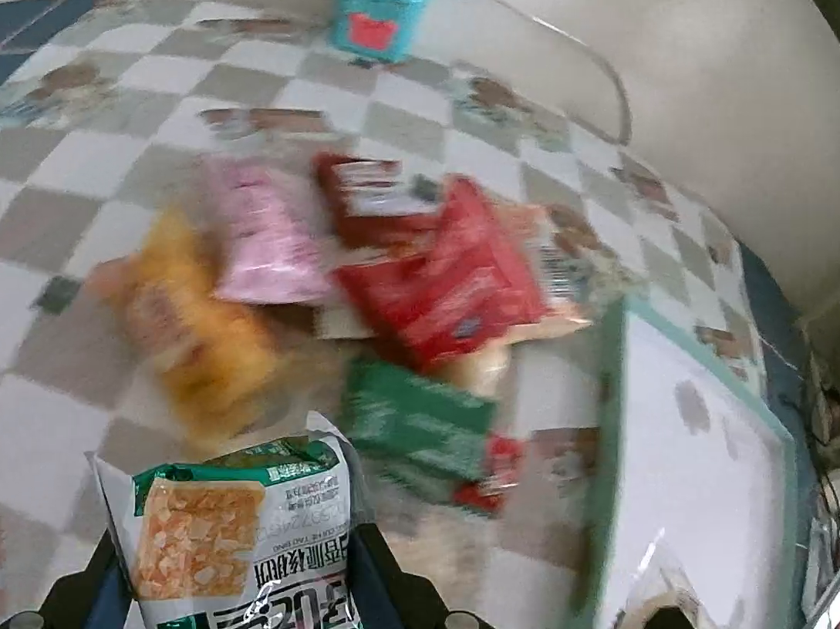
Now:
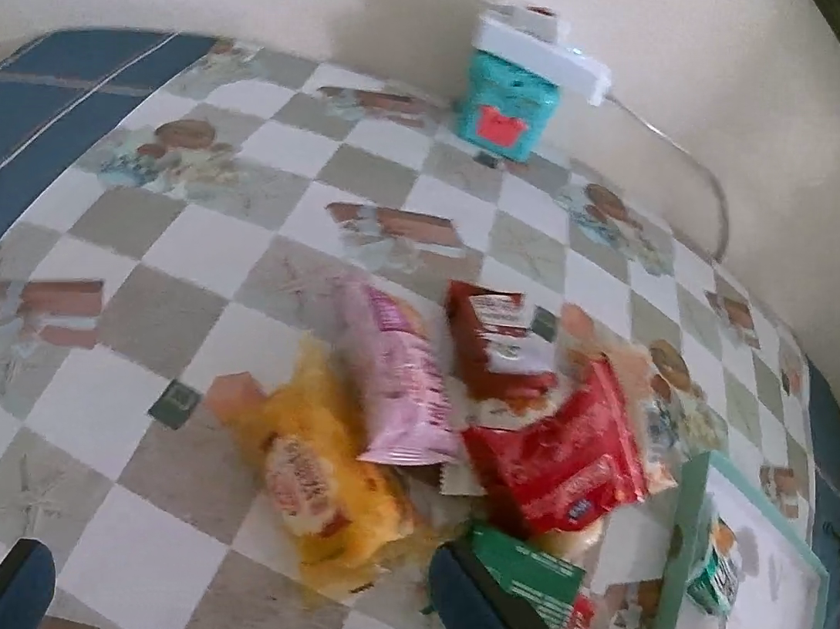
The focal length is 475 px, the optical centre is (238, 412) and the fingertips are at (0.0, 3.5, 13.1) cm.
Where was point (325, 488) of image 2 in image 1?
[181, 318]
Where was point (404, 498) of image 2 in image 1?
[273, 334]
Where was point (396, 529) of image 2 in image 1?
[266, 360]
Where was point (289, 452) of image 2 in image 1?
[146, 295]
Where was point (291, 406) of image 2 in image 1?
[147, 258]
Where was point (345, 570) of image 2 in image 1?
[224, 415]
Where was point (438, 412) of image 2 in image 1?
[298, 252]
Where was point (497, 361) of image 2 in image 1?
[361, 206]
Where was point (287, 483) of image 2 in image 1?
[145, 326]
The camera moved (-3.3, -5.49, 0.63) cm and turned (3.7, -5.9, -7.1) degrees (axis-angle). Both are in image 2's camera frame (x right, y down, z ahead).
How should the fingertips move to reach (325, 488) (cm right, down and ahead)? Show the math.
Same point in image 1: (181, 318)
Lens distortion: small
Without the rotation = (181, 318) rotated by (-3.7, 5.9, 7.1) degrees = (240, 347)
Disparity in y = 347 - 488 = -141 px
Pixels from centre = 347 - 412 = -65 px
Depth = (focal length × move down - pixels from centre × move ahead) / disparity = (475 × (-5.49) - (-65) × 0.63) / (-141) = (-2607.75 - (-40.95)) / (-141) = -2566.8 / (-141) = 18.2 cm
Right of the camera = (x - centre x) × depth / focal length = (325 - 238) × 18.2 / 475 = 3.3 cm
Down from the camera = (y - centre y) × depth / focal length = (488 - 412) × 18.2 / 475 = 2.9 cm
From the fingertips = (right, down, depth) - fingertips = (3.3, 2.9, 18.2) - (0.0, 3.5, 13.1) = (3.3, -0.6, 5.1) cm
If I closed now, would that point be between the fingertips? no
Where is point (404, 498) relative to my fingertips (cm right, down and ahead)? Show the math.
Same point in image 1: (273, 334)
Lens distortion: small
Without the rotation = (273, 334) rotated by (-3.7, 5.9, 7.1) degrees = (330, 372)
Disparity in y = 372 - 498 = -126 px
Pixels from centre = 372 - 412 = -40 px
Depth = (focal length × move down - pixels from centre × move ahead) / disparity = (475 × (-5.49) - (-40) × 0.63) / (-126) = (-2607.75 - (-25.2)) / (-126) = -2582.55 / (-126) = 20.5 cm
Right of the camera ≈ 7.6 cm
Down from the camera ≈ 3.9 cm
From the fingertips = (right, down, depth) - fingertips = (7.6, 3.9, 20.5) - (0.0, 3.5, 13.1) = (7.6, 0.4, 7.4) cm
If I closed now, would that point be between the fingertips? no
